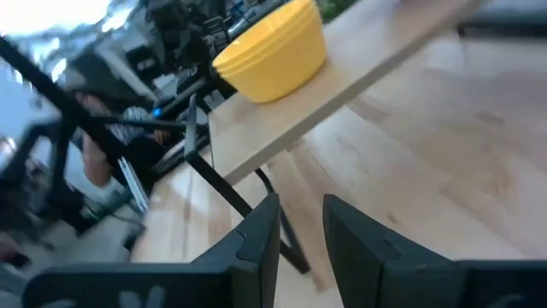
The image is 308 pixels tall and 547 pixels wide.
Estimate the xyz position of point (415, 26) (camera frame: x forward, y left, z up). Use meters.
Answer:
(0.226, -0.116, 0.105)

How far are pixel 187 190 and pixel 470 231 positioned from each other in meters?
0.506

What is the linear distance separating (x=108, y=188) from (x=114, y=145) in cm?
18.7

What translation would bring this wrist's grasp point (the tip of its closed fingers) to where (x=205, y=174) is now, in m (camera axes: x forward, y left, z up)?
(0.107, 0.064, 0.003)

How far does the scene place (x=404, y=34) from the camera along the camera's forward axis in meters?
0.228

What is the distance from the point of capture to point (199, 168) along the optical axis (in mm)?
212

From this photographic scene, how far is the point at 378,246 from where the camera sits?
0.065 m

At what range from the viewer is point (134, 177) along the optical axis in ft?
2.302

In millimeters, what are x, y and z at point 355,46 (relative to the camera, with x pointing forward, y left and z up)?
(269, -78, 106)

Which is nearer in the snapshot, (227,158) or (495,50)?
(227,158)

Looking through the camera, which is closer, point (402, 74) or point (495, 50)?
point (495, 50)

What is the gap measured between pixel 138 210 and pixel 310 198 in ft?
1.631

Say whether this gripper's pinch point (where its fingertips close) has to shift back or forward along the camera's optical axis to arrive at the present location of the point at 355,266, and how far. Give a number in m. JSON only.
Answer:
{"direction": "back", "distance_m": 0.035}

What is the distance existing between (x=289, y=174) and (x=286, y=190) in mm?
33

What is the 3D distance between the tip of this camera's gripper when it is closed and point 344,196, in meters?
0.239

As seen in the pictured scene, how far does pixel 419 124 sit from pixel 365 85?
177mm

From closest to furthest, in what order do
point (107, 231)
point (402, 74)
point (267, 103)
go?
1. point (267, 103)
2. point (402, 74)
3. point (107, 231)

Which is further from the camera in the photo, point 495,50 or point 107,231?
point 107,231

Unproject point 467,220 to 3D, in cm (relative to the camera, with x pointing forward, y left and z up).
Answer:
(23.6, -16.7, -5.6)

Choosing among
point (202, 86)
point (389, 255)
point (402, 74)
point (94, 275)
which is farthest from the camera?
point (202, 86)

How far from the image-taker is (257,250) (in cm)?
6.4

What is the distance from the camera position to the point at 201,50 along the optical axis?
1.618ft

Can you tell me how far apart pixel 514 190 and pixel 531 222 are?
32mm

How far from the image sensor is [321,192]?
361 millimetres

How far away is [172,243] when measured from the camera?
1.542 feet

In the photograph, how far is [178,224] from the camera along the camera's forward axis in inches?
19.88

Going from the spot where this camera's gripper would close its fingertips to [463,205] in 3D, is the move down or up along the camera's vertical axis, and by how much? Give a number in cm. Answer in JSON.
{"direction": "down", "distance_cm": 2.7}
